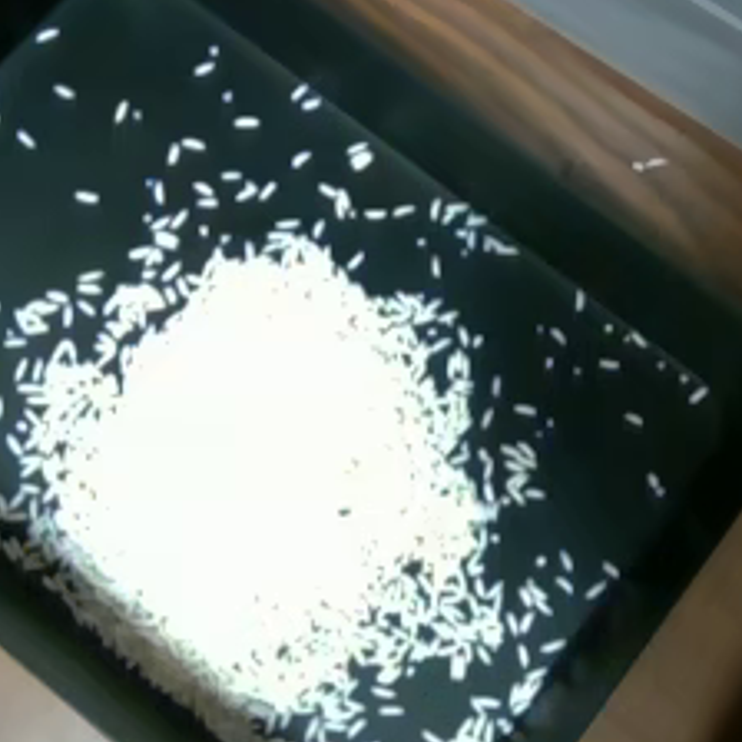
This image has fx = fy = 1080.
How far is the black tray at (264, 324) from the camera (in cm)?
30.3
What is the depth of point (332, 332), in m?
0.325
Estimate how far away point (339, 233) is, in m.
0.332
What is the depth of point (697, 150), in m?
0.346
